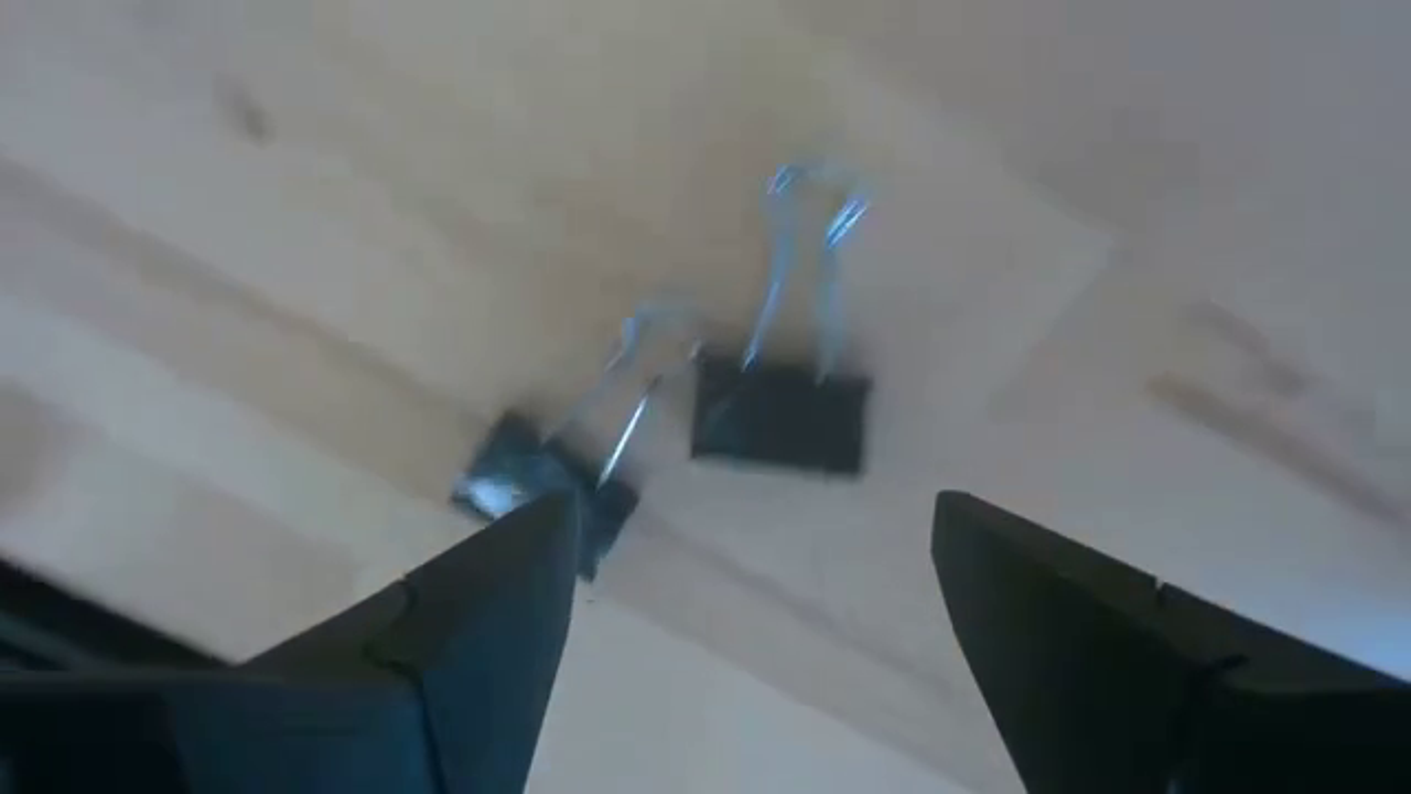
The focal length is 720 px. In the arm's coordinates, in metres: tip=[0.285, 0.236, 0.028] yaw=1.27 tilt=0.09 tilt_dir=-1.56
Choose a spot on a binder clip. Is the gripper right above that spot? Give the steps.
Binder clip: pixel (781, 409)
Going straight down, the gripper lands at: (773, 430)
Offset right in the image ~ 0.002 m
Offset up in the image ~ 0.004 m
Image right, in the arm's axes = (cos(yaw), sin(yaw)) = (cos(1.27), sin(1.27)) = (0.296, 0.955)
Image up, in the arm's axes = (-sin(yaw), cos(yaw)) = (-0.955, 0.296)
Move = offset right * image right + offset up * image up = 0.002 * (0.296, 0.955) + 0.004 * (-0.955, 0.296) = (-0.003, 0.003) m
New position = tip + move = (0.285, 0.236) + (-0.003, 0.003) = (0.282, 0.239) m
Length of the move = sqrt((-0.003)**2 + 0.003**2) = 0.004 m
Lined up (within 0.02 m)? 0.004 < 0.02, so yes
